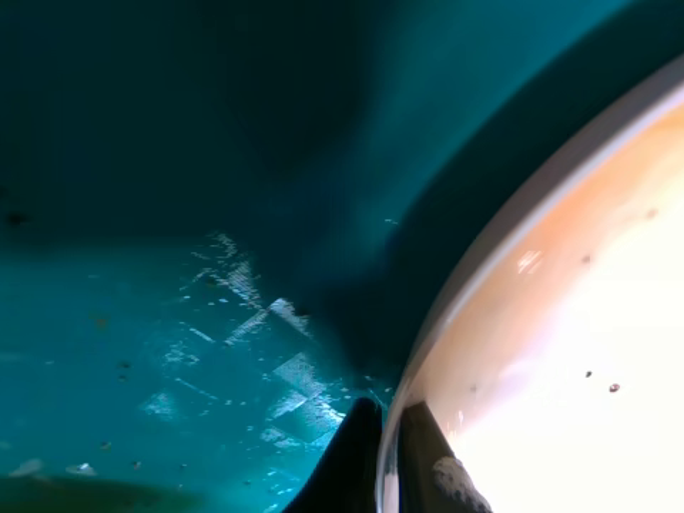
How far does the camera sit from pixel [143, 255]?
7.5 cm
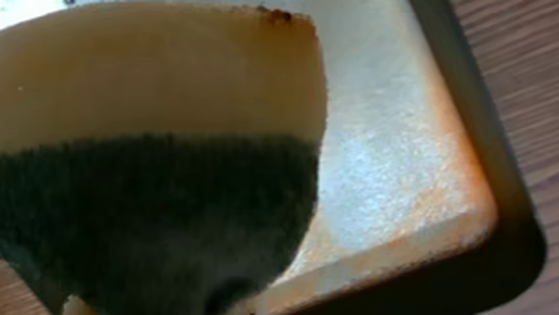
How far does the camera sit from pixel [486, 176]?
26.0 cm
